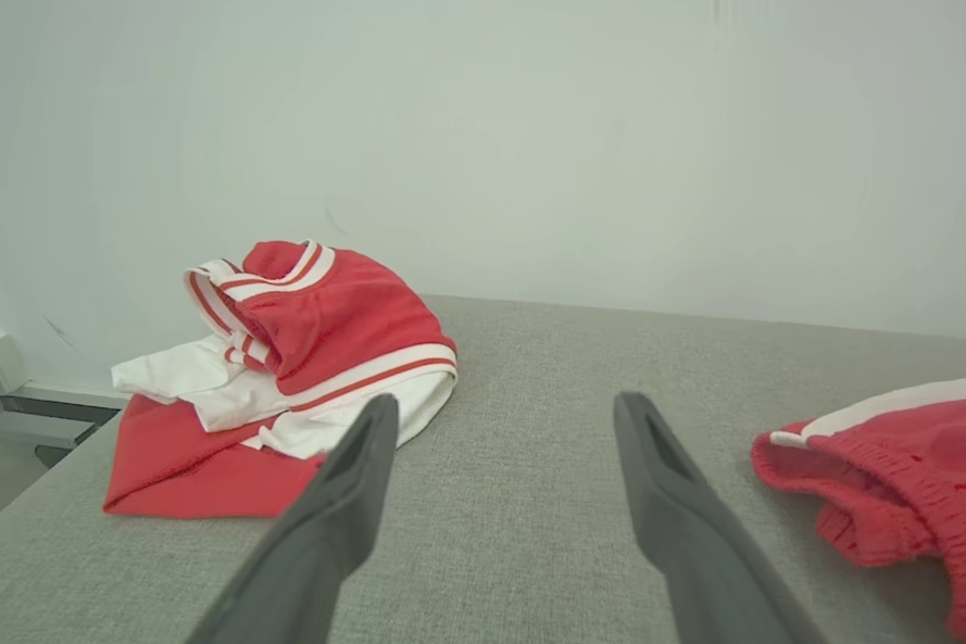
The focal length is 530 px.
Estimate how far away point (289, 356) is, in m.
0.27
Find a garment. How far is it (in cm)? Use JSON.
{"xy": [327, 338], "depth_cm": 28.7}
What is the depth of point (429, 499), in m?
0.26
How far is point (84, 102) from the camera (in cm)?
61.0
